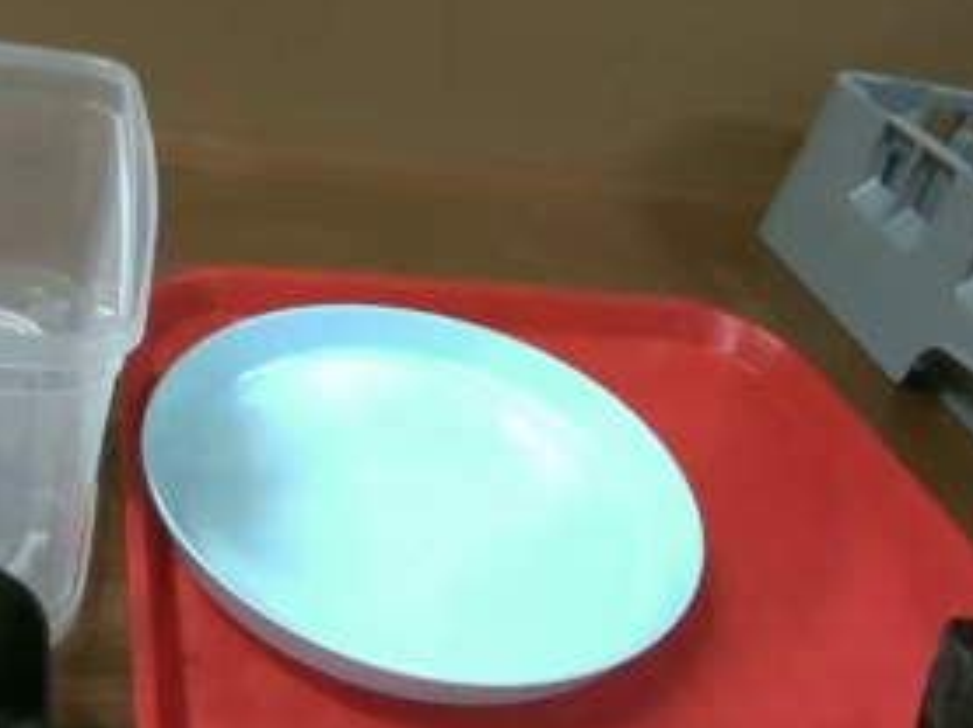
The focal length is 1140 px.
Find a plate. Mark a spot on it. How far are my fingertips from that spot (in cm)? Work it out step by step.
Where the fingertips would meet: at (369, 678), depth ≈ 9.5 cm
Plate: at (428, 505), depth ≈ 38.3 cm
Forward = object depth - fingertip depth = 38.3 - 9.5 = 28.8 cm
Right of the fingertips ≈ 1.7 cm
Down from the fingertips ≈ 4.3 cm
Straight-line distance = √(forward² + right² + down²) = √(28.8² + 1.7² + 4.3²) = 29.2 cm
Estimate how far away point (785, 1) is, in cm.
65.7
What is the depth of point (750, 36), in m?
0.66
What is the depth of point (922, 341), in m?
0.52
